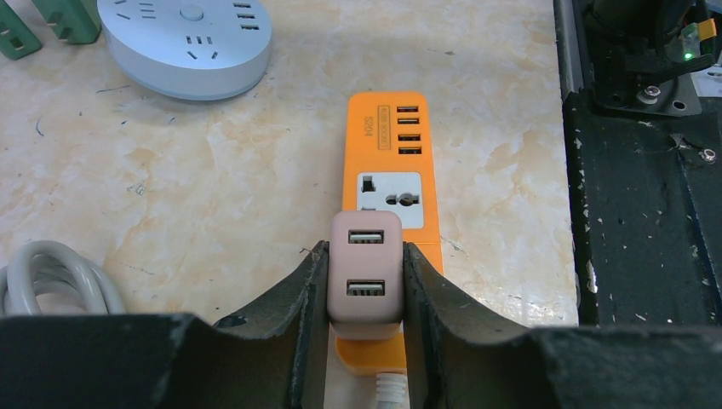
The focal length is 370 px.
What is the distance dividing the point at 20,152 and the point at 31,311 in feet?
0.522

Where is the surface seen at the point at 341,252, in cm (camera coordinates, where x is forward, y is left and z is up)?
(12.5, 0.9, -1.6)

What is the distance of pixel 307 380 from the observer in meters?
0.094

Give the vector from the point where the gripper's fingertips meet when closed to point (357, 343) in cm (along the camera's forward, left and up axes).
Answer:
(0.4, 0.4, -3.9)

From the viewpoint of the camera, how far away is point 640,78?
261 mm

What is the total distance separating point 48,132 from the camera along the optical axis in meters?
0.255

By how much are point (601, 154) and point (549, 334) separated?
24.6 cm

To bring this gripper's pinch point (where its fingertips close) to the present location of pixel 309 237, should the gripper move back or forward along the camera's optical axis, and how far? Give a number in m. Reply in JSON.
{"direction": "forward", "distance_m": 0.065}

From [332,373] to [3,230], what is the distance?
0.701 ft

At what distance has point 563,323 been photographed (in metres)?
0.189

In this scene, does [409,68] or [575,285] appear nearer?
[575,285]

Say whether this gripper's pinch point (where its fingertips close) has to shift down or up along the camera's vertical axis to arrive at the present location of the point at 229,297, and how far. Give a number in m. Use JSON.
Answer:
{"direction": "down", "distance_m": 0.031}

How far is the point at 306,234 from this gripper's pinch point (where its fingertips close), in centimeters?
7.4

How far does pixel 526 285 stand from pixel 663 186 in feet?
0.382

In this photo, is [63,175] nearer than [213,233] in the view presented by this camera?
No

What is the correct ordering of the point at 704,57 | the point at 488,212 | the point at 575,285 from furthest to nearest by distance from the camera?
the point at 704,57, the point at 488,212, the point at 575,285

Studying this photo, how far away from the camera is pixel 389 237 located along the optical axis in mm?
128

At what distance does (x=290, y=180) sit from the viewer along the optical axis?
0.767 ft

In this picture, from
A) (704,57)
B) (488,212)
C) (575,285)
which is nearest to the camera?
(575,285)

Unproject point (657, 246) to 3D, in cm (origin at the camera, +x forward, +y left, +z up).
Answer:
(20.7, -16.5, -2.4)

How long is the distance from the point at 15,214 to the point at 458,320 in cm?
27.6

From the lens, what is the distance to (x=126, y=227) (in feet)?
0.713

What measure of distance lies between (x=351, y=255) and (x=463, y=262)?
0.333ft

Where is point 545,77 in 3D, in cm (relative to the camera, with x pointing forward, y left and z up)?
(28.0, -13.7, 9.7)

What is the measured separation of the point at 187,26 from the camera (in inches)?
9.58

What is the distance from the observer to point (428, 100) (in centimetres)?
26.8

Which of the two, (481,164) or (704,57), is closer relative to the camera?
(481,164)
